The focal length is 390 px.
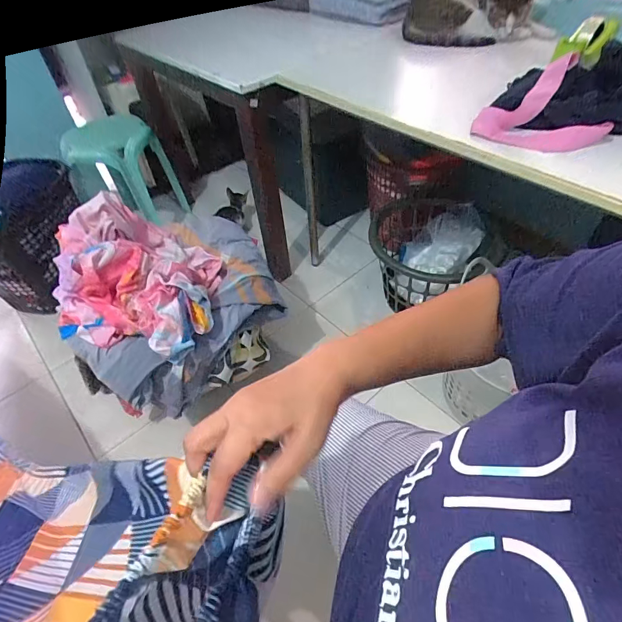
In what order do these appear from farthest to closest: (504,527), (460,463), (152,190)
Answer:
(152,190), (460,463), (504,527)

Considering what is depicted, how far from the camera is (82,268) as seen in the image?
2.801 ft

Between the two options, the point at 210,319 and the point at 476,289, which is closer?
the point at 476,289

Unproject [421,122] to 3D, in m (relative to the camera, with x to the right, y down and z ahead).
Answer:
(0.395, -0.674, 1.408)

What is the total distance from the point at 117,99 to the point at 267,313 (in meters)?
1.136

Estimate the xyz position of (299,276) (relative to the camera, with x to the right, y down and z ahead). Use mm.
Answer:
(-42, -126, 1459)

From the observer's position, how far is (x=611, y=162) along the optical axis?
0.688m

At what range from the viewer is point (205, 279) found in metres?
1.007

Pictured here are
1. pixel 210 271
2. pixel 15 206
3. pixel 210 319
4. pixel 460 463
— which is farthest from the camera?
pixel 15 206

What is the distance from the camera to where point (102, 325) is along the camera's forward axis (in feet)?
2.853

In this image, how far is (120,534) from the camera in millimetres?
566

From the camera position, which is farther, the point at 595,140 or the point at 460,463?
the point at 595,140

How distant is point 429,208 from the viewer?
4.069 feet

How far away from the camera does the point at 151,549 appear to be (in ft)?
0.846

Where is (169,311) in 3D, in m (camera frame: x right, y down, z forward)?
(-0.289, 0.001, 0.802)

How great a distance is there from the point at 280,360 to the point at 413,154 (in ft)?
2.373

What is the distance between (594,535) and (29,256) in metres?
1.472

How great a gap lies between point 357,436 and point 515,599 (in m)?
0.358

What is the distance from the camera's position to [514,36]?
3.453ft

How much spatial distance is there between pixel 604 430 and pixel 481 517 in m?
0.078

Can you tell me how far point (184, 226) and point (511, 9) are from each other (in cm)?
103.6

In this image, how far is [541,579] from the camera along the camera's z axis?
0.589 feet

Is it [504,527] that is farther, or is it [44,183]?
[44,183]
